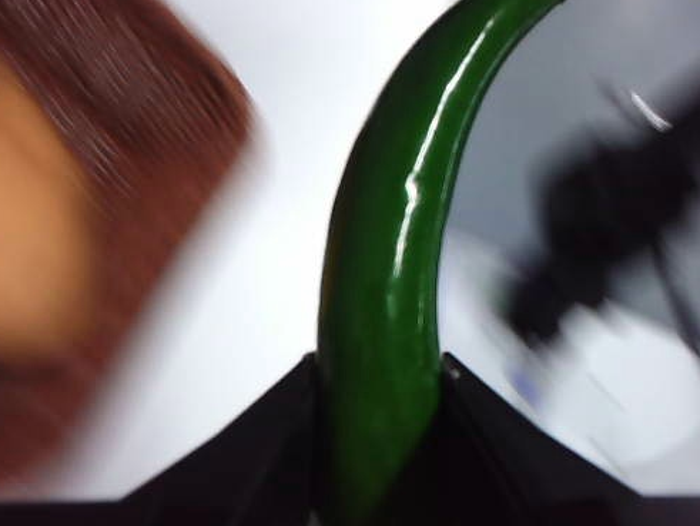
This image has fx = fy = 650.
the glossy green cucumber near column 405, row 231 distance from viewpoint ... 10.9 centimetres
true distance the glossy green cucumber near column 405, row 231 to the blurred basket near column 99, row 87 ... 27.9 centimetres
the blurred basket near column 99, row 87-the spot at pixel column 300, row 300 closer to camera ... The blurred basket near column 99, row 87
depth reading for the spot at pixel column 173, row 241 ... 33.2 centimetres
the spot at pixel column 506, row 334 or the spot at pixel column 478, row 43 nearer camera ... The spot at pixel column 478, row 43
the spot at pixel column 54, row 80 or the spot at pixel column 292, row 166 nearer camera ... The spot at pixel column 54, row 80
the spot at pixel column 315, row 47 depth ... 52.2 centimetres
